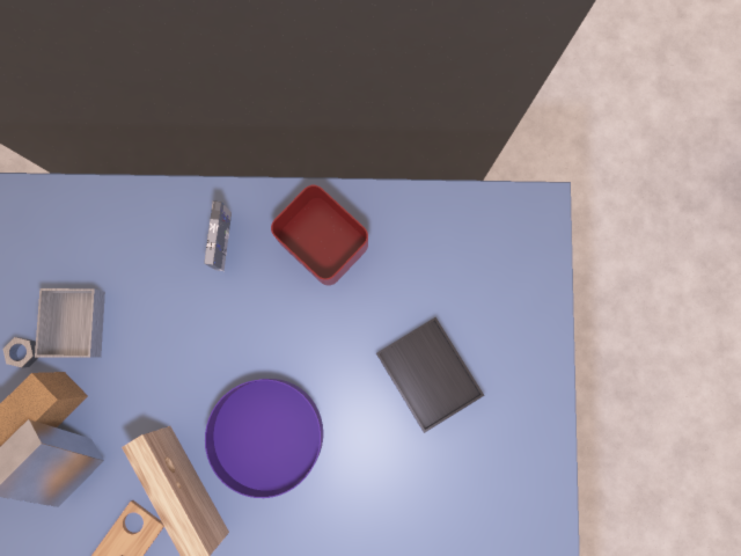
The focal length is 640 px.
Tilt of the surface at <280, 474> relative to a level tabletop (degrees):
0
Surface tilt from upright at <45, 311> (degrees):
1
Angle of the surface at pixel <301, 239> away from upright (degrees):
90
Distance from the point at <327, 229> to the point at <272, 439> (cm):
25.9
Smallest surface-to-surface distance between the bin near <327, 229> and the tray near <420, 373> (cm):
9.8
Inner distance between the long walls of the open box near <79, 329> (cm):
5.9
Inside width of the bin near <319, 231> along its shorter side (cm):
7.5
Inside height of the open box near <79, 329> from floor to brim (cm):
2.9
